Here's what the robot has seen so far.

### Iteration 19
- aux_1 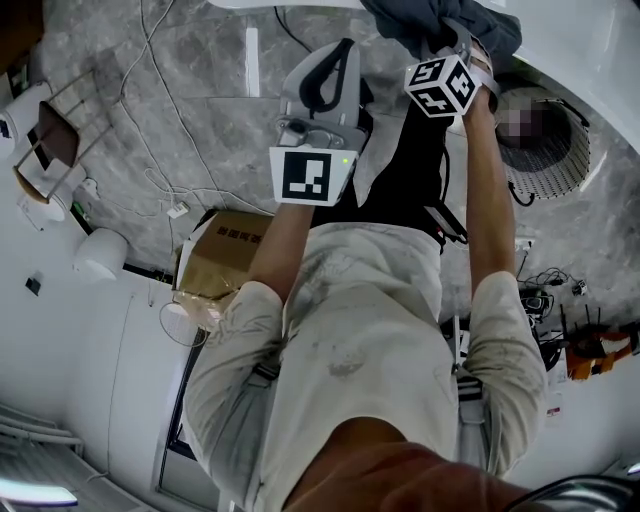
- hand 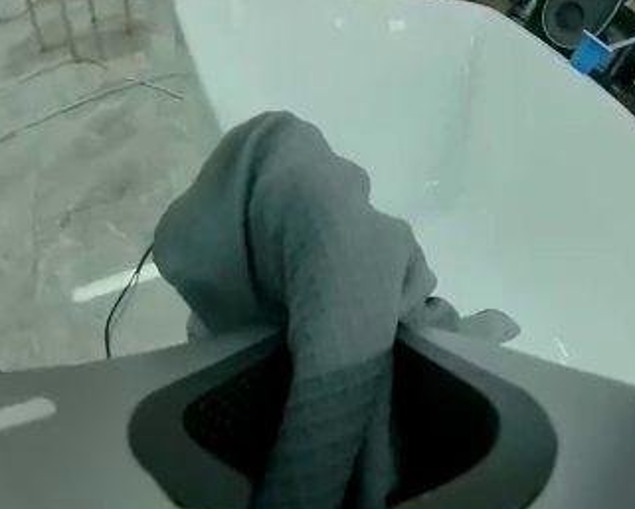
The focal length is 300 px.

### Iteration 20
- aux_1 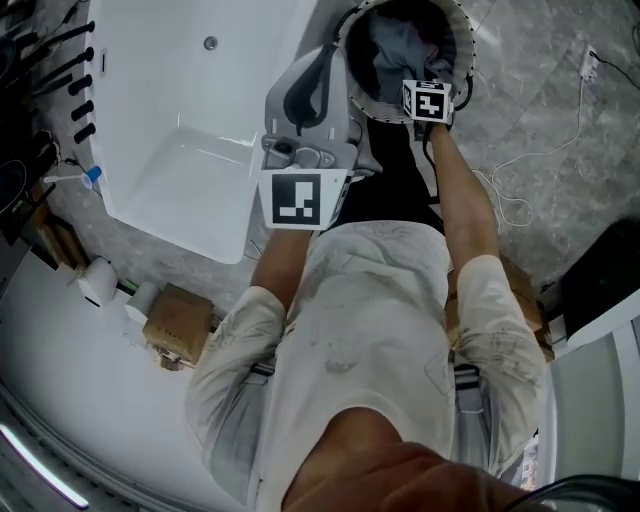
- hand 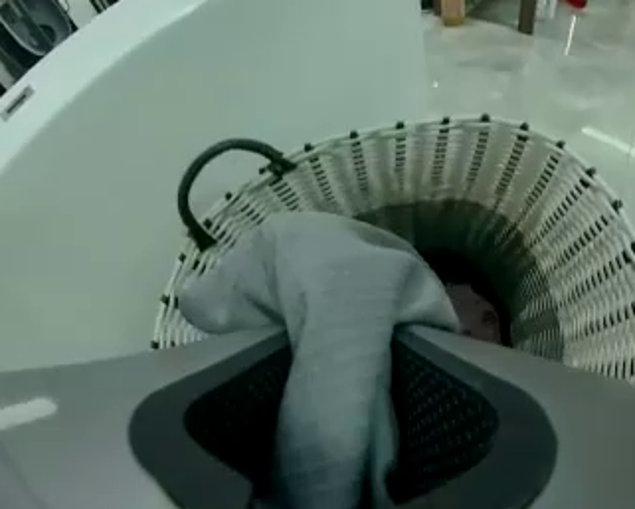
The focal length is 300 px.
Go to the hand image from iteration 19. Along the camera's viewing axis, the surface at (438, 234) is 81.1 cm out.
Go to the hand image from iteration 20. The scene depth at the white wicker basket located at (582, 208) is 22.2 cm.
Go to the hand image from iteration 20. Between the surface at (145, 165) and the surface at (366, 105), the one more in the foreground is the surface at (145, 165).
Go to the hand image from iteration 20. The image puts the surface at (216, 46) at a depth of 22.3 cm.
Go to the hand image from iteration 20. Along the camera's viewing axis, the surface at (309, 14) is 26.8 cm out.
